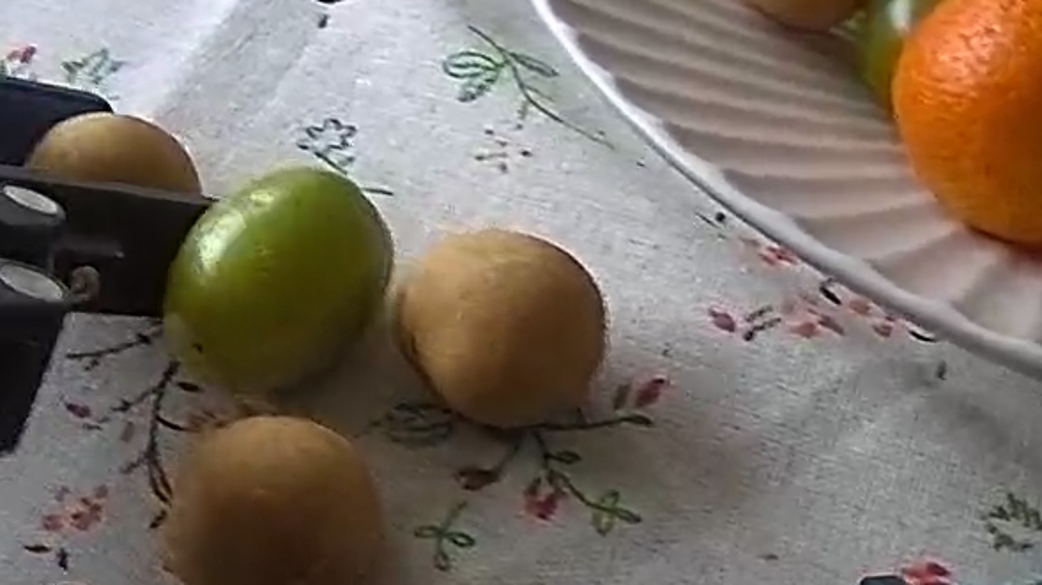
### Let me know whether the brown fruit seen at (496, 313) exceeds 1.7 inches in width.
no

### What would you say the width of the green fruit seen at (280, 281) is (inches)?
In reality, the green fruit seen at (280, 281) is 1.3 inches wide.

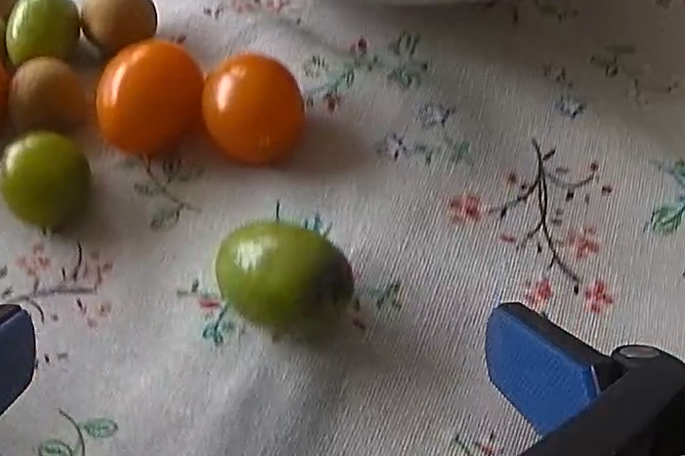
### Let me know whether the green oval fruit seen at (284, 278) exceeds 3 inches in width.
no

